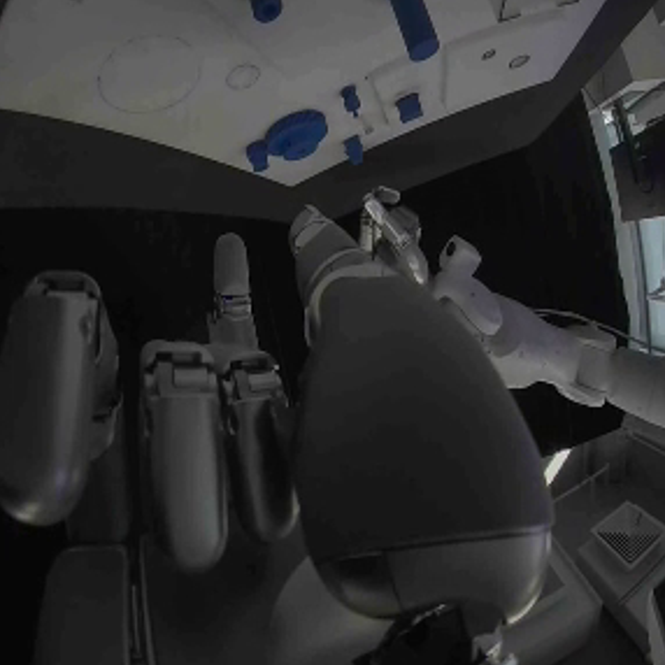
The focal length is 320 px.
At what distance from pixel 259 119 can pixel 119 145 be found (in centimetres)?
11.7

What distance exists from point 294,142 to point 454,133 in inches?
11.82

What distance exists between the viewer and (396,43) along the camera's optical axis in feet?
0.628

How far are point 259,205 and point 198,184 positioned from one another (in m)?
0.173

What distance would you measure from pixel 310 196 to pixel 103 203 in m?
0.354

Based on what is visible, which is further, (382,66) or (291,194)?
(291,194)

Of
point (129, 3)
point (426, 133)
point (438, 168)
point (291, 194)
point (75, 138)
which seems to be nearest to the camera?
point (129, 3)

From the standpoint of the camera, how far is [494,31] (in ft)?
0.618

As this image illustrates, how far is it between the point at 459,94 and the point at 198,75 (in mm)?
270

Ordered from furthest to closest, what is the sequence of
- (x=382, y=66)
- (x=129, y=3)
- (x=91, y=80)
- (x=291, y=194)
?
(x=291, y=194), (x=382, y=66), (x=91, y=80), (x=129, y=3)

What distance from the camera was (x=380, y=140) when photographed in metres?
0.377

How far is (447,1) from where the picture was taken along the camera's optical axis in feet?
0.509

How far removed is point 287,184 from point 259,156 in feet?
0.540

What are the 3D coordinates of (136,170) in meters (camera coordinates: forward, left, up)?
(0.229, 0.175, 0.117)

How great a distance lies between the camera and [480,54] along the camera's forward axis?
0.700 ft

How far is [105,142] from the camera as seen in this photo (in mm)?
173

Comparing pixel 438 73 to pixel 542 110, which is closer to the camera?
pixel 438 73

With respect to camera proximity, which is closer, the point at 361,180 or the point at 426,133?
the point at 426,133

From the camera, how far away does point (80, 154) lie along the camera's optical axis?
167 mm

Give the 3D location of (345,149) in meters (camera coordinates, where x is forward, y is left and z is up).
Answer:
(0.369, -0.019, 0.185)

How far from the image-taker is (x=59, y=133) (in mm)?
136

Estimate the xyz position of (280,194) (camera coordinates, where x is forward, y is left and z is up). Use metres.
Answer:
(0.466, 0.080, 0.175)

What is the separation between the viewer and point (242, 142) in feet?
0.864
